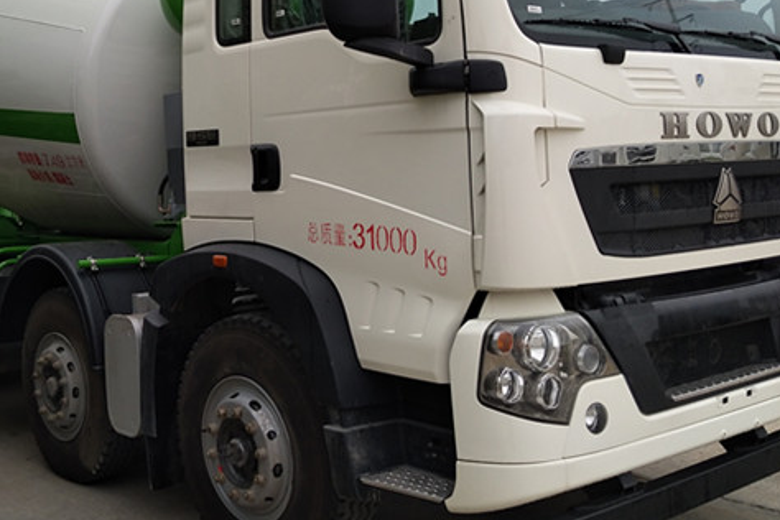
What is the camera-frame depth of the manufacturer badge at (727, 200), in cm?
348.3
